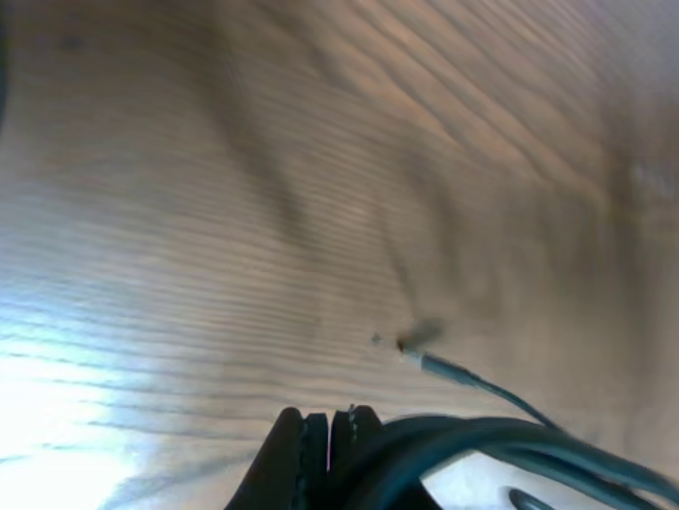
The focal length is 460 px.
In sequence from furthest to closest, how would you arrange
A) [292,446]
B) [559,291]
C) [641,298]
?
[641,298] > [559,291] > [292,446]

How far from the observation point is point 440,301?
11.31 inches

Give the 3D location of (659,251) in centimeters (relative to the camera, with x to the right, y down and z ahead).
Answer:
(29.7, -0.3, 43.6)

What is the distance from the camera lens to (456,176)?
272 mm

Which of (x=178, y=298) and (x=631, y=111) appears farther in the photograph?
(x=631, y=111)

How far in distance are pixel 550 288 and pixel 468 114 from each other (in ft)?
0.520

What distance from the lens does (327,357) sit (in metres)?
0.248

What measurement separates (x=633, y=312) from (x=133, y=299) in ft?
1.418

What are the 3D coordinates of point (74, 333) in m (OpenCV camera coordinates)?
(-0.105, 0.031, 0.176)

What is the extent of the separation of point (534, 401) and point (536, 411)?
0.037 ft

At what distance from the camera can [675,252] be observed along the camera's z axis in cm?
45.5

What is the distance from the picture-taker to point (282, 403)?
0.238 metres

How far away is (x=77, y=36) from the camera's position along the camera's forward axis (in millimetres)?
158

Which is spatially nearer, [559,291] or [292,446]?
[292,446]

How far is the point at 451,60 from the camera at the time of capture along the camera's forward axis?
0.253 m

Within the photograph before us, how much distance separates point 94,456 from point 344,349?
12.9 cm

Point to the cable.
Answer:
(500,442)

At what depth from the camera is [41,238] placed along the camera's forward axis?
16.4 cm
